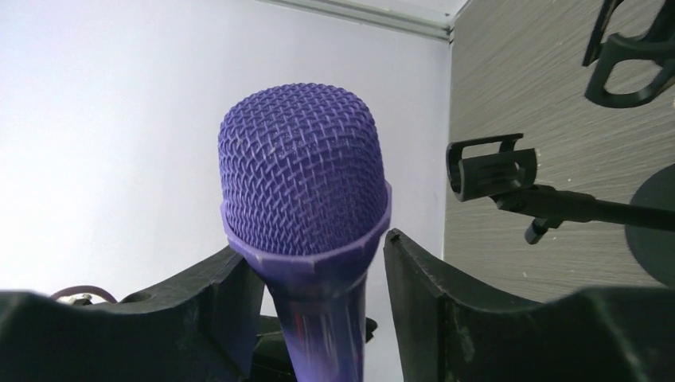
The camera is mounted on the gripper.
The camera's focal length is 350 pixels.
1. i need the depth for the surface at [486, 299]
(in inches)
Somewhere near 2.9 inches.
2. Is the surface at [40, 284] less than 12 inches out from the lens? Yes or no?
No
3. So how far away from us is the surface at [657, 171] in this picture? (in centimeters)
I'd say 31.6 centimeters.
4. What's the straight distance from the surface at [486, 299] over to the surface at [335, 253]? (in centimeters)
About 3.9 centimeters.
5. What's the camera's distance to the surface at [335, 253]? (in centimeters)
9.3 centimeters from the camera.
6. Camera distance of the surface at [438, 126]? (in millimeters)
Somewhere near 795 millimeters.
